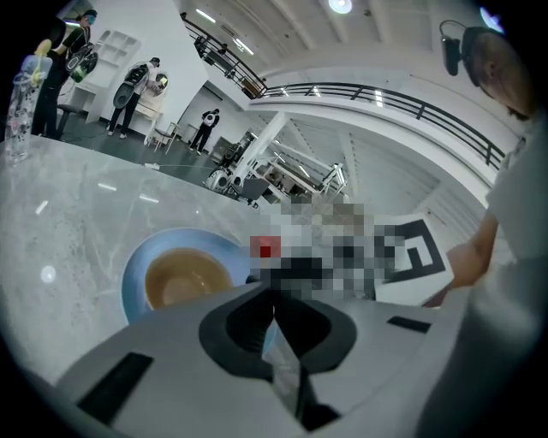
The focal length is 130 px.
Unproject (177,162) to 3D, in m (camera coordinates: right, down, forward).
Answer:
(-2.140, -1.254, 2.385)

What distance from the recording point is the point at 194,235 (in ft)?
0.781

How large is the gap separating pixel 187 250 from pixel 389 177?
11.238 ft

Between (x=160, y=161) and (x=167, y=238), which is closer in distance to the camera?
(x=167, y=238)

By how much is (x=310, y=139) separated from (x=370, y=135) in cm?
253.4

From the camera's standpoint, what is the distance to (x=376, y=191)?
2.979 meters

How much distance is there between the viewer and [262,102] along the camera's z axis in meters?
3.284

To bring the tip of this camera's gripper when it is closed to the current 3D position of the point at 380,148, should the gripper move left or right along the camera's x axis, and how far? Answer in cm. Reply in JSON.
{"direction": "right", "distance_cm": 183.7}

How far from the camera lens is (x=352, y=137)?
6.747 feet

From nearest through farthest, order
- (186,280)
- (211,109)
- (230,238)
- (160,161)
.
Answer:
1. (186,280)
2. (230,238)
3. (160,161)
4. (211,109)

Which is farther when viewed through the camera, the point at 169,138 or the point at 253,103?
the point at 253,103

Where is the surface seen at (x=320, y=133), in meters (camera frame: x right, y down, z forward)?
(1.266, -2.224, 2.948)

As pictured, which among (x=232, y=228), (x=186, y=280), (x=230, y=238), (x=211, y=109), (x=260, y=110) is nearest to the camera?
(x=186, y=280)

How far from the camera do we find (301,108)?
88.97 inches

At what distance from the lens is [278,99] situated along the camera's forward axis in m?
2.741

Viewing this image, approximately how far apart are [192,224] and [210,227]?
0.051 metres

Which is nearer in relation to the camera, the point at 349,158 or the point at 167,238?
the point at 167,238

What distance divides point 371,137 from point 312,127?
1.898m

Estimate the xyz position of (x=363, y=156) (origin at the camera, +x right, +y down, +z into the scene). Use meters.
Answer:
(1.985, -1.332, 2.330)

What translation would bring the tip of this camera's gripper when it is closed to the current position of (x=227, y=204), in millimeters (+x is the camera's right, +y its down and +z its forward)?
(-202, -112, 422)

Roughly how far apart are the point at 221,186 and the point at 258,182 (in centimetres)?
93.9

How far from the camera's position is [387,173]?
6.871 ft

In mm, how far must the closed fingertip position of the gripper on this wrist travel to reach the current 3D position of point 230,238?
281

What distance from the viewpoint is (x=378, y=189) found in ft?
9.264

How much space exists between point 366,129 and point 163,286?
2.422 m

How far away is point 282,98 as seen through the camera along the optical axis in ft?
8.698

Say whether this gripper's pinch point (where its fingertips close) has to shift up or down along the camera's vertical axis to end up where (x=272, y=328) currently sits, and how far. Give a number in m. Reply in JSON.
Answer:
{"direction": "down", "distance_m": 0.156}
